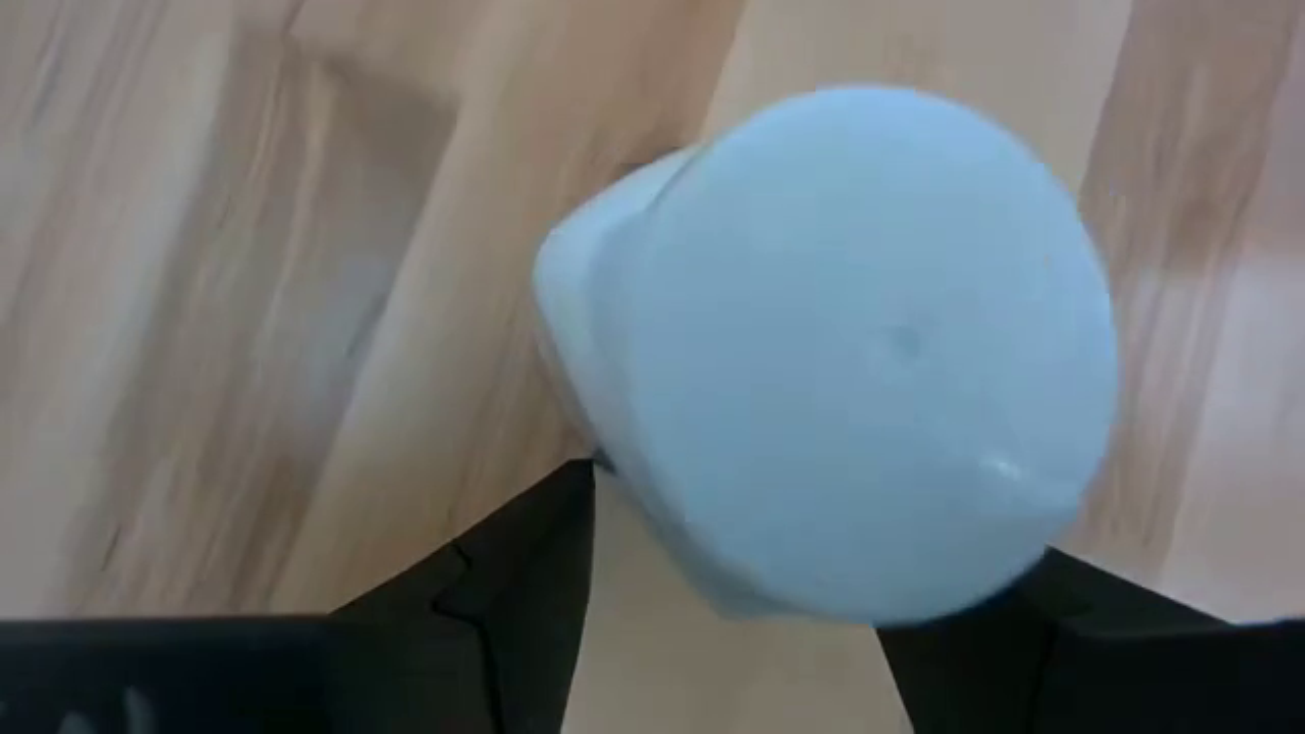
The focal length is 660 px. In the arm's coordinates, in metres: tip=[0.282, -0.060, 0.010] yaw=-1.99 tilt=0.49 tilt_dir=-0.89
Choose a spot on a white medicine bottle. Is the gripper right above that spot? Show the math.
White medicine bottle: pixel (837, 347)
Where the gripper would land: (687, 481)
Error right in the image ~ -0.008 m, ignoring height (the point only appears right of the landing spot because of the viewpoint)
Error up in the image ~ 0.017 m
Image right, in the arm's axes = (cos(yaw), sin(yaw)) = (cos(-1.99), sin(-1.99)) = (-0.407, -0.913)
Image up, in the arm's axes = (-sin(yaw), cos(yaw)) = (0.913, -0.407)
Move = error right * image right + error up * image up = -0.008 * (-0.407, -0.913) + 0.017 * (0.913, -0.407) = (0.019, 0.000) m
Goal = tip + move = (0.282, -0.060) + (0.019, 0.000) = (0.301, -0.060) m
Distance to move = sqrt(0.019**2 + 0.000**2) = 0.019 m
Lined up (within 0.02 m)? 0.019 < 0.02, so yes
